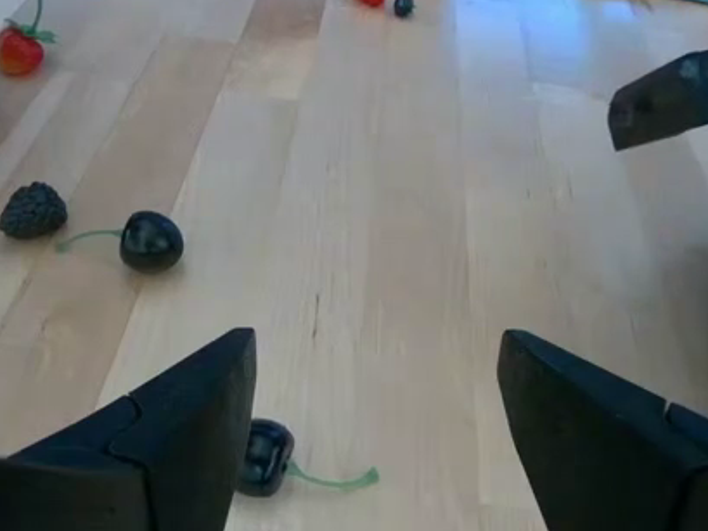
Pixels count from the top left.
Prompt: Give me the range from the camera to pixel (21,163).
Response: ~26.0 cm.

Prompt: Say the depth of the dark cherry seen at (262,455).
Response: ~17.9 cm.

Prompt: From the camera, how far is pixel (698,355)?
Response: ~24.8 cm.

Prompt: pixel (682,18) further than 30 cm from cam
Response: Yep.

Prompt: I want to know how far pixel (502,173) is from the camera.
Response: ~30.2 cm.

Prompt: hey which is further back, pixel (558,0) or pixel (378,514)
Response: Pixel (558,0).

